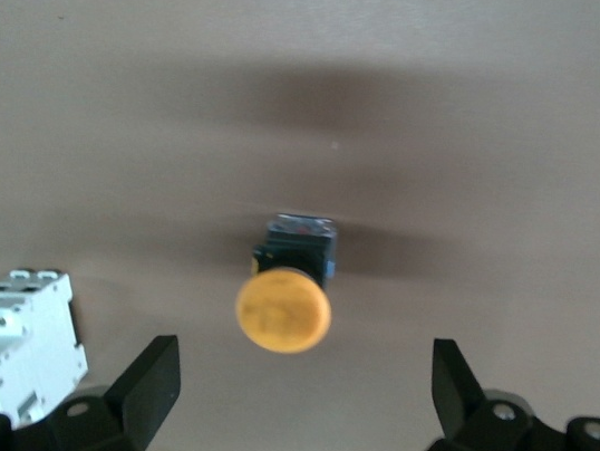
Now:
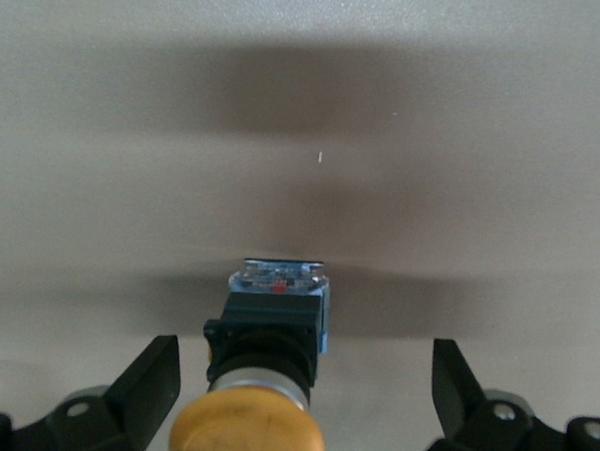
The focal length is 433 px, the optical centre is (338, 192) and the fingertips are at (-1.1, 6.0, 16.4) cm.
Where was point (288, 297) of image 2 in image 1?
[308, 236]
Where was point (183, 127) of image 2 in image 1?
[238, 121]
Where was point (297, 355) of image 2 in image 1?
[314, 266]
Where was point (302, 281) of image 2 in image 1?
[318, 229]
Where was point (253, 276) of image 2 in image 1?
[284, 223]
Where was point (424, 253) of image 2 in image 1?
[407, 218]
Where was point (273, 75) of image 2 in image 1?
[305, 88]
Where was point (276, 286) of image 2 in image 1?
[300, 230]
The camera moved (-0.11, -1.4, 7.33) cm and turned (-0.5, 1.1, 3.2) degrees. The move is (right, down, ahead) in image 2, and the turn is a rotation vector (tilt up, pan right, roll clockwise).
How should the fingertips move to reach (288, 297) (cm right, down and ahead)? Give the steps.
In image 1: (308, 236)
Lens distortion: small
Corrected for the turn = (308, 236) rotated by (0.5, -1.1, -3.2) degrees = (302, 234)
Shift in y = 234 - 297 = -63 px
Pixels from centre = 234 - 192 = 42 px
Depth = (focal length × move down - pixels from centre × move ahead) / shift = (433 × (-1.4) - 42 × 7.33) / (-63) = (-606.2 - 307.86) / (-63) = -914.06 / (-63) = 14.5 cm
Right of the camera = (x - centre x) × depth / focal length = (288 - 338) × 14.5 / 433 = -1.7 cm
Down from the camera = (y - centre y) × depth / focal length = (297 - 192) × 14.5 / 433 = 3.5 cm
From the fingertips = (right, down, depth) - fingertips = (-1.7, 3.5, 14.5) - (-1.1, 6.0, 16.4) = (-0.6, -2.5, -1.9) cm
Would the fingertips close on that exact spot? no
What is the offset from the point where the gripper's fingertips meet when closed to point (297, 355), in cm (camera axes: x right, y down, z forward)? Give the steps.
In image 1: (314, 266)
Lens distortion: small
Corrected for the turn = (314, 266) rotated by (0.5, -1.1, -3.2) degrees = (310, 264)
Shift in y = 264 - 355 = -91 px
Pixels from centre = 264 - 192 = 72 px
Depth = (focal length × move down - pixels from centre × move ahead) / shift = (433 × (-1.4) - 72 × 7.33) / (-91) = (-606.2 - 527.76) / (-91) = -1133.96 / (-91) = 12.5 cm
Right of the camera = (x - centre x) × depth / focal length = (297 - 338) × 12.5 / 433 = -1.2 cm
Down from the camera = (y - centre y) × depth / focal length = (355 - 192) × 12.5 / 433 = 4.7 cm
From the fingertips = (right, down, depth) - fingertips = (-1.2, 4.7, 12.5) - (-1.1, 6.0, 16.4) = (-0.1, -1.3, -3.9) cm
Would the fingertips close on that exact spot? maybe
